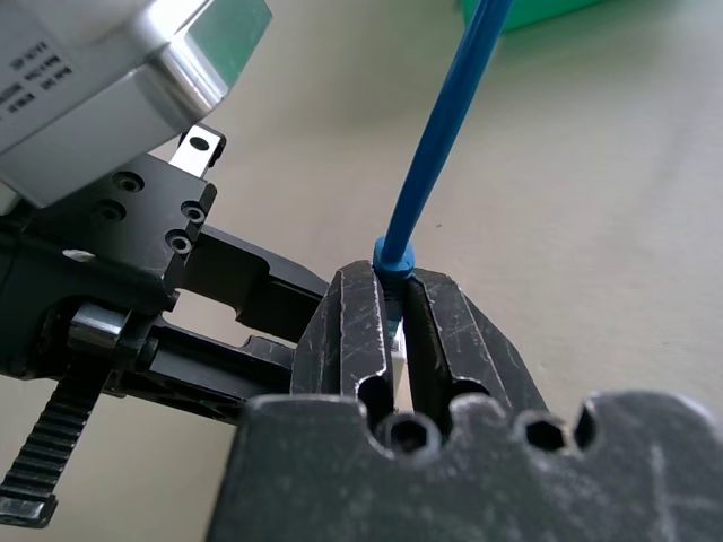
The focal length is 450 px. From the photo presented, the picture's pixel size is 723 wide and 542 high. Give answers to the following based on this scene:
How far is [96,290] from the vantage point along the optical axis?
0.297 ft

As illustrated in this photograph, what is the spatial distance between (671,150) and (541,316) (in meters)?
0.070

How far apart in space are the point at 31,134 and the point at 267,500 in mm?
61

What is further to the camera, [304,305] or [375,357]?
[304,305]

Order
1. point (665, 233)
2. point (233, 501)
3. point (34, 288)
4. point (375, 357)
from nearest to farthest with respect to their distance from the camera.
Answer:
point (233, 501) → point (375, 357) → point (34, 288) → point (665, 233)

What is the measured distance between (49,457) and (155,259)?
0.151 feet

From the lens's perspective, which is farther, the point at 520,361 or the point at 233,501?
the point at 520,361

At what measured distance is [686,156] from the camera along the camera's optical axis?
5.40 inches

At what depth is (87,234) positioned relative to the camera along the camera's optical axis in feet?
0.290

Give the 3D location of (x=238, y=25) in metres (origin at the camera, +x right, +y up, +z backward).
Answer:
(-0.018, 0.039, -0.070)

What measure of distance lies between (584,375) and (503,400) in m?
0.071

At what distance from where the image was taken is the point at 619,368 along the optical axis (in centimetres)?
11.7

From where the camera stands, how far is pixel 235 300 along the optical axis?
0.132m

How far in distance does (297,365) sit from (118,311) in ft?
0.166

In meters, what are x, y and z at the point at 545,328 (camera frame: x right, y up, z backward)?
(0.055, -0.017, -0.128)

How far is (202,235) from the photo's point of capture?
0.120 meters

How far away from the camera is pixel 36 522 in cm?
8.7

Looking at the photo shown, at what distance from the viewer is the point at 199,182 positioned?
10.8 centimetres

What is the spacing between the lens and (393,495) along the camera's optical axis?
0.043 metres

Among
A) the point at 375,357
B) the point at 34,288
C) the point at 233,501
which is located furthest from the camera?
the point at 34,288

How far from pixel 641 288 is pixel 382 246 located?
0.270 feet

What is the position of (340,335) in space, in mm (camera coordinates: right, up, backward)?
(-2, -10, -71)
